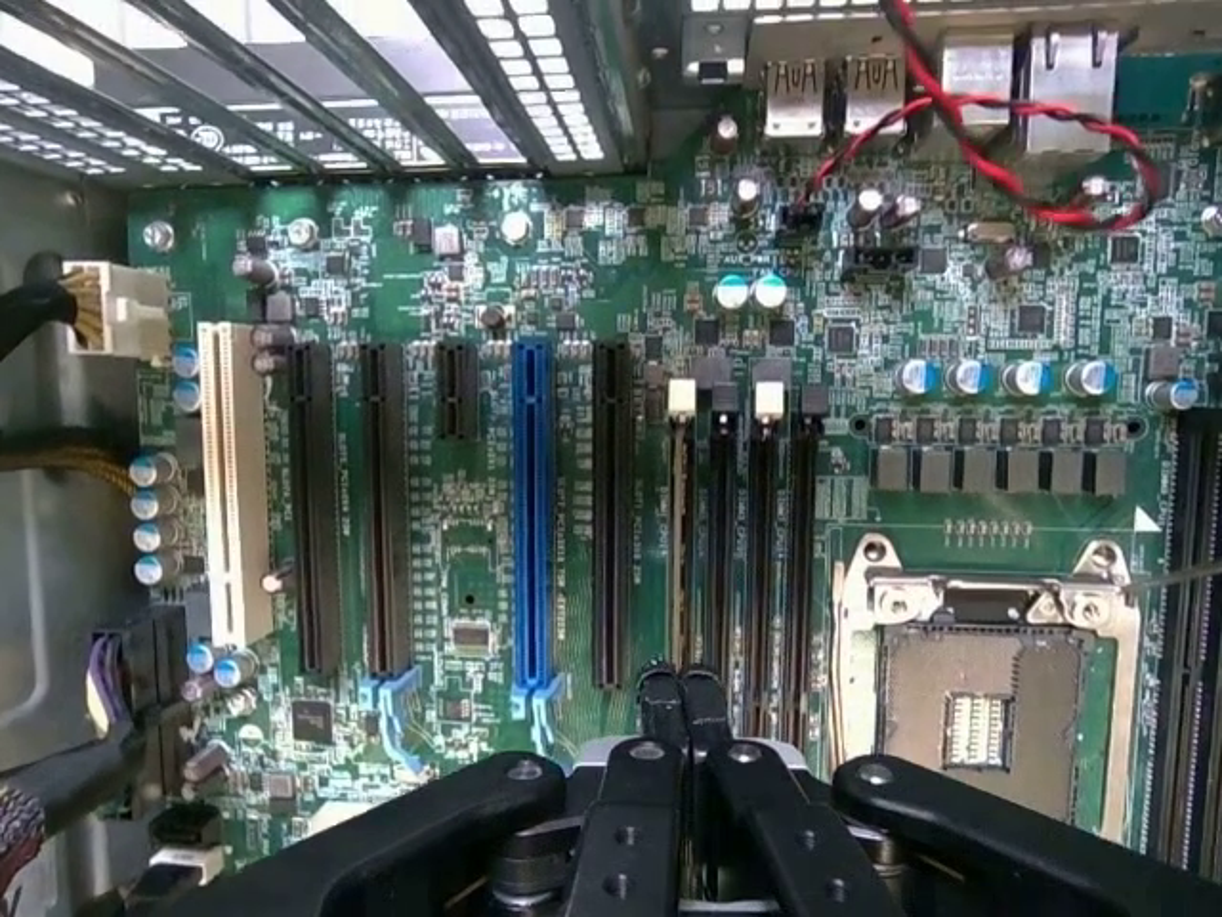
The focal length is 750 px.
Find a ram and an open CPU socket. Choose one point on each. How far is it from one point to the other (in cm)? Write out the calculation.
Ram: at (682, 554), depth ≈ 19.4 cm
Open CPU socket: at (993, 698), depth ≈ 19.3 cm
Gap across the image ≈ 8.9 cm
Depth gap = 19.4 - 19.3 = 0.1 cm
Straight-line distance = √(gap across the image² + depth gap²) = √(8.9² + 0.1²) = 8.9 cm
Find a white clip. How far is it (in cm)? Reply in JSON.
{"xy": [682, 400], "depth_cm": 17.7}
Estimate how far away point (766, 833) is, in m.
0.085
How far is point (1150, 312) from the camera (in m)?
0.181
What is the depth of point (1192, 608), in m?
0.183
